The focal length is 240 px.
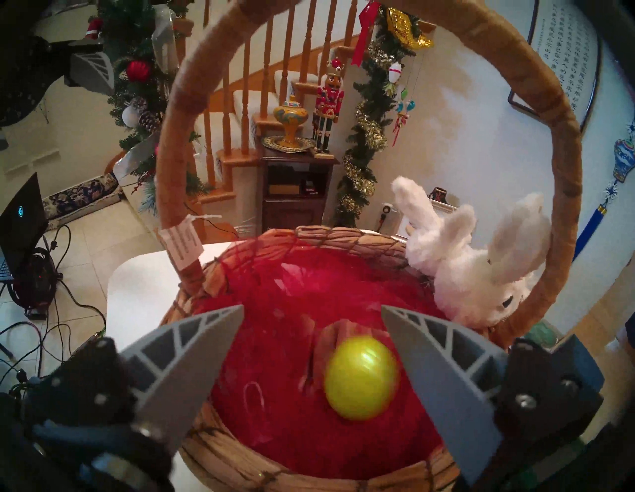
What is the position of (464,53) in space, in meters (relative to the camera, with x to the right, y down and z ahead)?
(0.684, -0.855, 0.894)

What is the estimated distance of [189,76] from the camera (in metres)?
0.07

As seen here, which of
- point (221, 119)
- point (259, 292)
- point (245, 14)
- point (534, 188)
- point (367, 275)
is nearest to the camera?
point (245, 14)

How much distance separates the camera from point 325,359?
15.8 centimetres

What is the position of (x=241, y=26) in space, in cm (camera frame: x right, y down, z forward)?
(-2.2, -6.8, 6.4)

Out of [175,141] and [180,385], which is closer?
[180,385]

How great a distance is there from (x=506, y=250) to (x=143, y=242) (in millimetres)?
1742

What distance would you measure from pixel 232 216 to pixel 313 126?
2.202 ft

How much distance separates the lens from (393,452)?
0.370 feet

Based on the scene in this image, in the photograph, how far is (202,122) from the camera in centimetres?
111.0

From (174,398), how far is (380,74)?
1.14 metres

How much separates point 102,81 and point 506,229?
0.897ft

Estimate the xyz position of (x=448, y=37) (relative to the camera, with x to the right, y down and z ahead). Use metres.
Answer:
(0.615, -0.936, 0.899)

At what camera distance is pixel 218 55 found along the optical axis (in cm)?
7.1

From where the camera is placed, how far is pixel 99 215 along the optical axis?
5.127 feet

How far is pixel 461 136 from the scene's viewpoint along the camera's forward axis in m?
1.07

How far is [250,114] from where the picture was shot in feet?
3.89

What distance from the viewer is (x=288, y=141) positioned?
42.34 inches

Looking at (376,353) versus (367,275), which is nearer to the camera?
(376,353)

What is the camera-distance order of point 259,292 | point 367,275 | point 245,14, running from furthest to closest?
point 367,275, point 259,292, point 245,14

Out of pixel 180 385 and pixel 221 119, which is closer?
pixel 180 385

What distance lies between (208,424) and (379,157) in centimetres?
133.6

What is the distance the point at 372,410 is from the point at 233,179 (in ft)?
4.34
